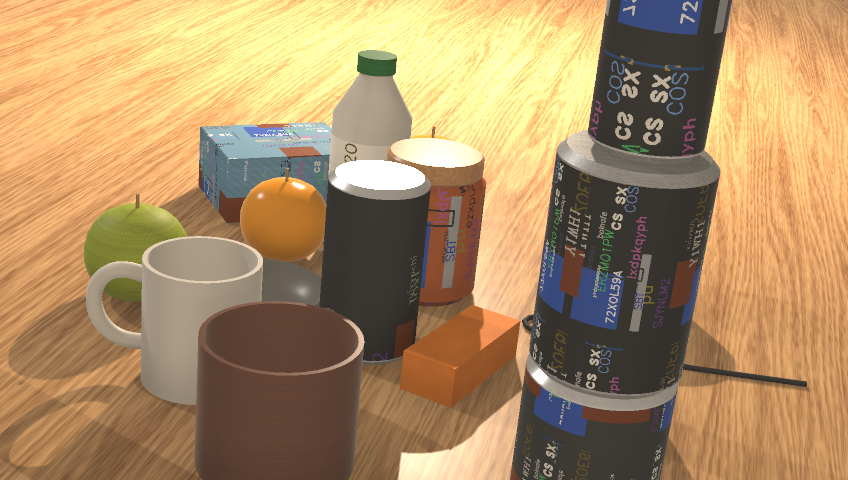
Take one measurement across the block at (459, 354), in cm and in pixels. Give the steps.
Real span ≈ 4.6 cm
Edge pixels: (438, 327), (481, 382)
Span in the image = √((481 − 438)² + (382 − 327)²) = 70 px
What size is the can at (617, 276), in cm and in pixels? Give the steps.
Real span ≈ 11.0 cm
Edge pixels: (596, 396), (638, 162)
Span in the image = √((638 − 596)² + (396 − 162)²) = 238 px
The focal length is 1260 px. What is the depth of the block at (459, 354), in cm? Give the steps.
Distance from the camera = focal length × real span ÷ span in the image = 1260 × 4.6 ÷ 70 = 82.8 cm
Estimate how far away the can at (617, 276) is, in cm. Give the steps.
Distance from the camera = focal length × real span ÷ span in the image = 1260 × 11.0 ÷ 238 = 58.2 cm
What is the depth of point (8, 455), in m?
0.687
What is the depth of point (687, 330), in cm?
58.3
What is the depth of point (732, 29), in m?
2.000
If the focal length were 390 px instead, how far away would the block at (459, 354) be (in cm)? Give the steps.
Distance from the camera = focal length × real span ÷ span in the image = 390 × 4.6 ÷ 70 = 25.6 cm
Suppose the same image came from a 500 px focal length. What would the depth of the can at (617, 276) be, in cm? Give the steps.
Distance from the camera = focal length × real span ÷ span in the image = 500 × 11.0 ÷ 238 = 23.1 cm
